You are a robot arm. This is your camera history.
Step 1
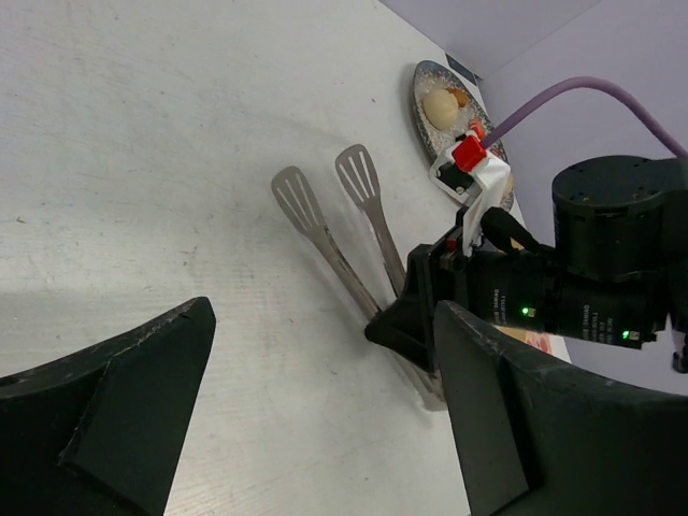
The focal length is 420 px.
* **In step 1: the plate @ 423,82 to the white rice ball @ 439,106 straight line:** 6.2 centimeters
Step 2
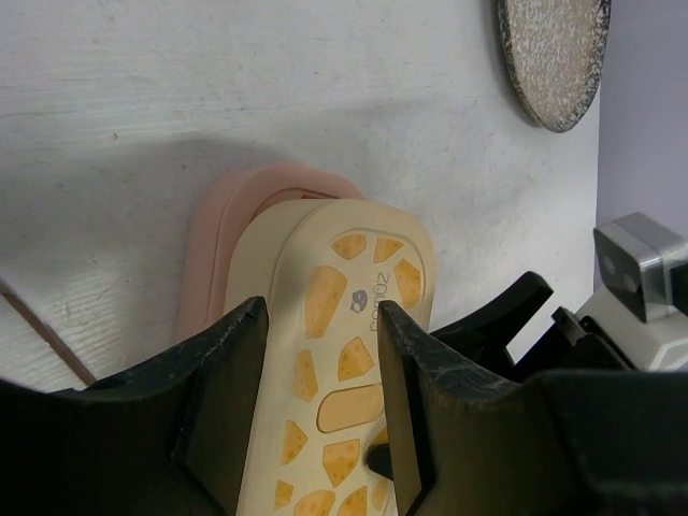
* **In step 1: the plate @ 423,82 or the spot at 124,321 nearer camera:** The spot at 124,321
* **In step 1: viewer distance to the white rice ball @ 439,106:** 60.1 centimeters
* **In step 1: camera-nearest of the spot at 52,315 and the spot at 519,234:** The spot at 52,315
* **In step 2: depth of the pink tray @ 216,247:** 19.9 centimeters
